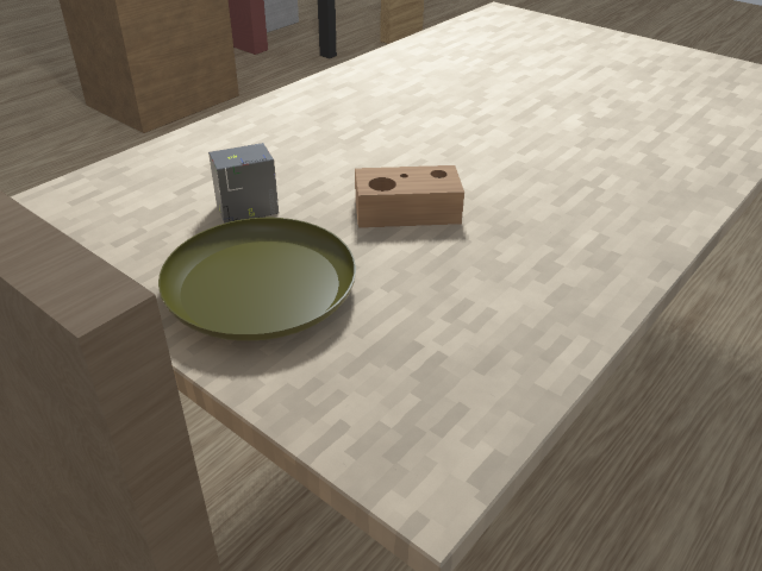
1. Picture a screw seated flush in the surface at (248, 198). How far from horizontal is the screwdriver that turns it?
around 0 degrees
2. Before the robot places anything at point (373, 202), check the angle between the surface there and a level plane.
around 90 degrees
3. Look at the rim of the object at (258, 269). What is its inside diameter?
around 19.1 cm
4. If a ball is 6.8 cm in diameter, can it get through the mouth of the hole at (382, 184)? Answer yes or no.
no
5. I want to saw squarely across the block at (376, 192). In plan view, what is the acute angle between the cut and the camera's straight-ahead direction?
around 5 degrees
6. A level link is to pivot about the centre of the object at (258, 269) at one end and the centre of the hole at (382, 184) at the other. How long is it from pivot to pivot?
around 19.0 cm
